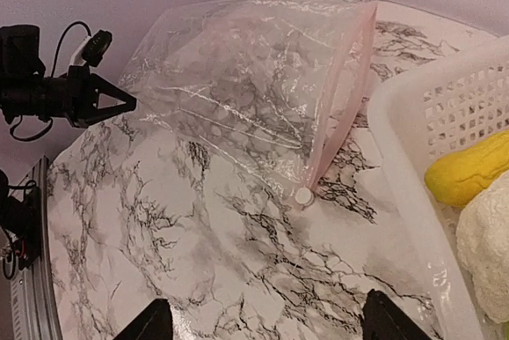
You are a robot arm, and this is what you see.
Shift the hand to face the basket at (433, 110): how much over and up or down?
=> right by 12.7 cm; up by 3.4 cm
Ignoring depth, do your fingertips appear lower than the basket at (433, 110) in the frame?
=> yes
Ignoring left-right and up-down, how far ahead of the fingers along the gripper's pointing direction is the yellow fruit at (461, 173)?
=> 10.5 cm
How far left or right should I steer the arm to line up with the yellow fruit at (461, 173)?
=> right by 14.6 cm
